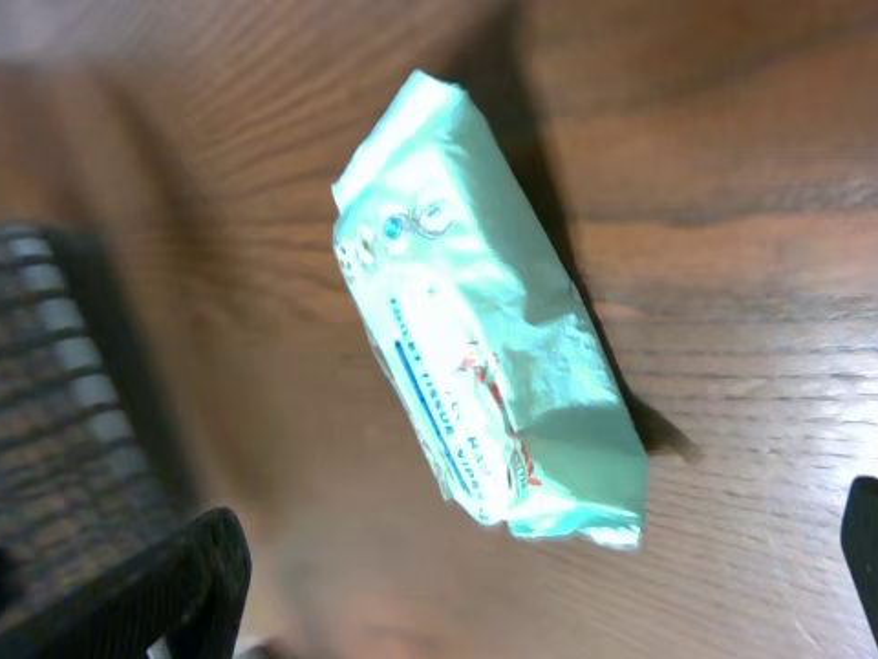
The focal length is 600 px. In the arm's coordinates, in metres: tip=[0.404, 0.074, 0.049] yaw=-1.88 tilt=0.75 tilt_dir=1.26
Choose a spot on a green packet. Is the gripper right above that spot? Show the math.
Green packet: at (485, 345)
Going straight down, the gripper lands at: (712, 399)
Error right in the picture ≈ -0.046 m
Error up in the picture ≈ 0.008 m
Picture right, in the arm's axes = (cos(yaw), sin(yaw)) = (cos(-1.88), sin(-1.88)) = (-0.304, -0.953)
Picture up, in the arm's axes = (-sin(yaw), cos(yaw)) = (0.953, -0.304)
Move = error right × picture right + error up × picture up = -0.046 × (-0.304, -0.953) + 0.008 × (0.953, -0.304) = (0.022, 0.041) m
Goal = tip + move = (0.404, 0.074) + (0.022, 0.041) = (0.426, 0.115) m
Distance to move = √(0.022² + 0.041²) = 0.047 m
Lined up (within 0.02 m)? 0.047 ≥ 0.02, so no
